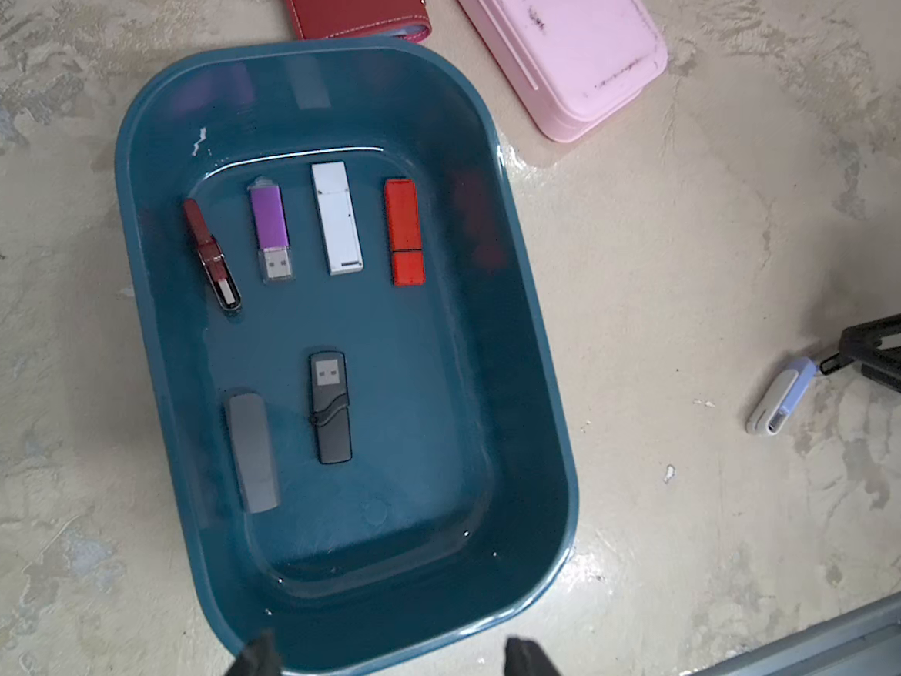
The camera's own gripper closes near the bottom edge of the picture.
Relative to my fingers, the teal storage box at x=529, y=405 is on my right.
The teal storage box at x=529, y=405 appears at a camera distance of 10 in.
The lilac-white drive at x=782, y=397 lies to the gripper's right.
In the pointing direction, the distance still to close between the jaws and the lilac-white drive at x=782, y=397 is 9 in.
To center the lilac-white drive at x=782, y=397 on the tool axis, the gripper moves 10 in right and 3 in down.
